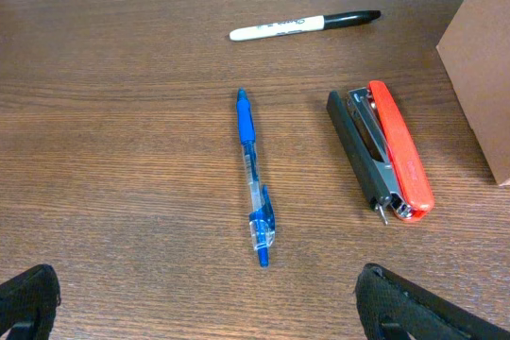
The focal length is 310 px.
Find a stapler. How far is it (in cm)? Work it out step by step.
Location: (368, 123)
Endpoints: (354, 89), (412, 221)
Size in the image = √((412 − 354)² + (221 − 89)²) = 144 px
Physical size ≈ 10.1 cm
Distance from the camera = focal length × physical size ÷ size in the image = 310 × 10.1 ÷ 144 = 21.7 cm
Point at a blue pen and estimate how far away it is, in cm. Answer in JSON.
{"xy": [262, 221], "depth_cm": 19.3}
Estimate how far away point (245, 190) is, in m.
0.216
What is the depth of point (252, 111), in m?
0.251
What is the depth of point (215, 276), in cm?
19.0
